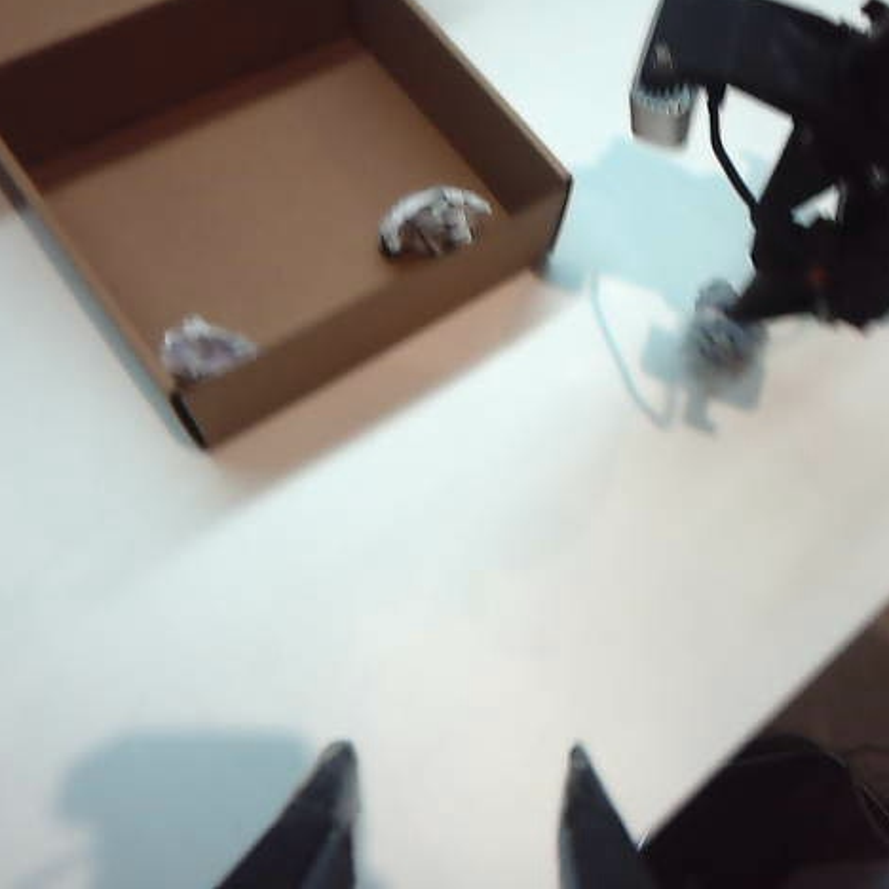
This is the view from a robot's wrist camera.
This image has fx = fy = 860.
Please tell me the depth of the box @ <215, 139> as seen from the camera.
45.6 centimetres
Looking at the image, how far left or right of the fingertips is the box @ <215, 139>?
16.9 centimetres left
